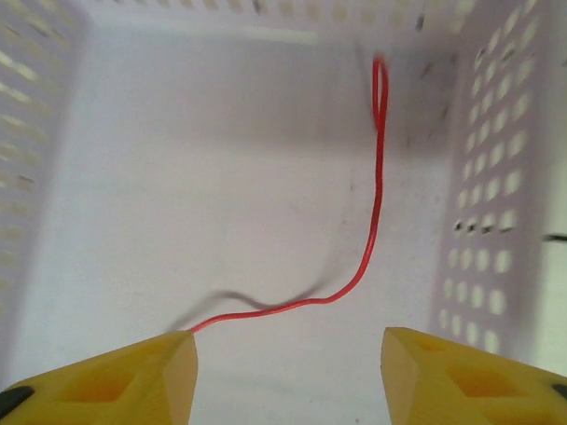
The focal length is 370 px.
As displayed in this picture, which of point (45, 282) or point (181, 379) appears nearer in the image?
point (181, 379)

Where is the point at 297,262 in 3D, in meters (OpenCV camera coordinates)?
(0.007, 0.028, 0.205)

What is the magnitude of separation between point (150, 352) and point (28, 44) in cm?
20.4

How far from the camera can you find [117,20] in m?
0.229

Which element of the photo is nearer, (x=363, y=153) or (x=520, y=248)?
(x=520, y=248)

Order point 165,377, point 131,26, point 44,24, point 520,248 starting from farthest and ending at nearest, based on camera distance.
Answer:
1. point 131,26
2. point 44,24
3. point 520,248
4. point 165,377

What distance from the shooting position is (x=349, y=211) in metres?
0.204

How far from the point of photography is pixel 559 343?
0.614 feet

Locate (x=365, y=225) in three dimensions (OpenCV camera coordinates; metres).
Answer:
(0.045, 0.007, 0.203)

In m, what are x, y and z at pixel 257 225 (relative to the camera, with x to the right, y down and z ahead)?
(-0.015, 0.007, 0.209)

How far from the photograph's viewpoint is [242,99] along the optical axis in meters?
0.218

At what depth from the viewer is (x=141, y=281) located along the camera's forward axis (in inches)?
8.43

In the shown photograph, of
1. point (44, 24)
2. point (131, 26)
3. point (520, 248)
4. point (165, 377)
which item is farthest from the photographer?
point (131, 26)

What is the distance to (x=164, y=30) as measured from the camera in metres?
0.227

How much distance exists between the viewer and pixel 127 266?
0.216m

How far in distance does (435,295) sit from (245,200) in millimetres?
115

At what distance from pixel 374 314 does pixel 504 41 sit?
14.3 cm

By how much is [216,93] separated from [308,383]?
0.174 m

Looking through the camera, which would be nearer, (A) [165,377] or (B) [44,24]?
(A) [165,377]

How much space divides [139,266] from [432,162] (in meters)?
0.177

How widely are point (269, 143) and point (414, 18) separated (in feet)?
0.323

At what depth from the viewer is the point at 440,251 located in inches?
7.75

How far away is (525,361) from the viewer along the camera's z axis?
117 mm
